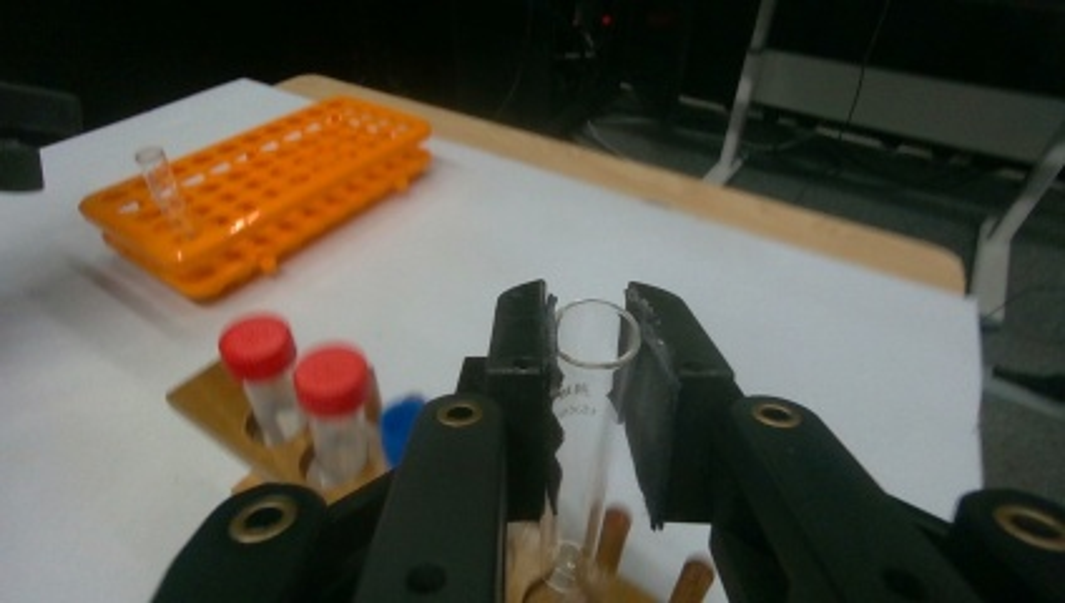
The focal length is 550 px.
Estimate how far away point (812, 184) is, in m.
1.740
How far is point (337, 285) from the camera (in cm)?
38.7
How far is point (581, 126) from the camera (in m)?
2.057
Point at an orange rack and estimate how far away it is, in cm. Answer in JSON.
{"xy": [287, 179], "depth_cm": 40.3}
